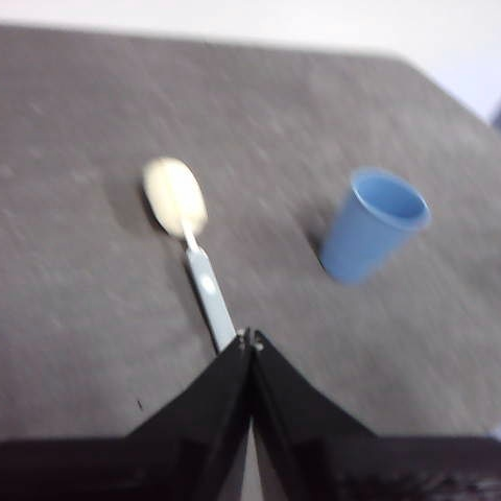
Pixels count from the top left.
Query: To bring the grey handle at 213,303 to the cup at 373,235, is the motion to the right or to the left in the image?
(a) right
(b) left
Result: (a)
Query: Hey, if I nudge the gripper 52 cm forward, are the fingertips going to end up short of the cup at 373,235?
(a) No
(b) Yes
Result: (a)
